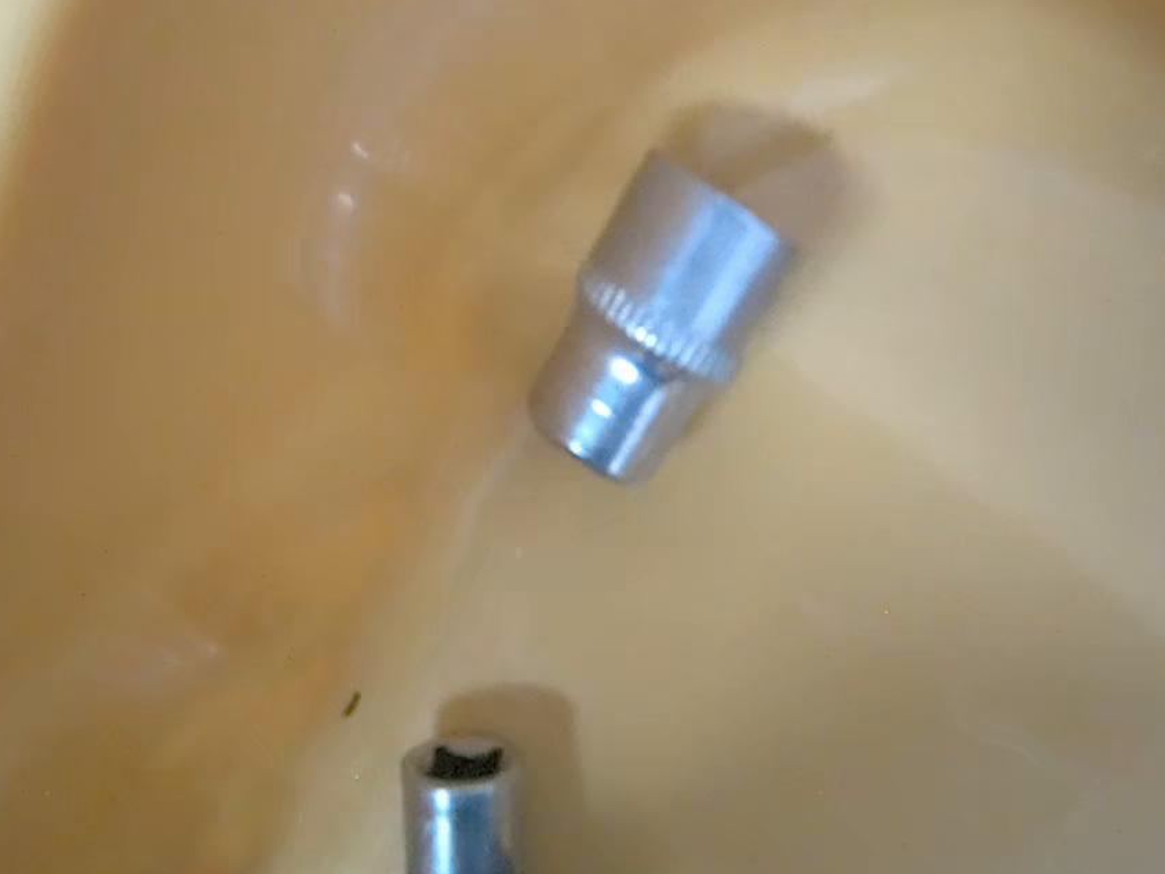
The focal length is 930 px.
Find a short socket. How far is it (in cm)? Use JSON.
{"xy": [687, 265], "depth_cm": 7.4}
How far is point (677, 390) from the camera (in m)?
0.079
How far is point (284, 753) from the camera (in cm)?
9.2
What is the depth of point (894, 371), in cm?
8.4
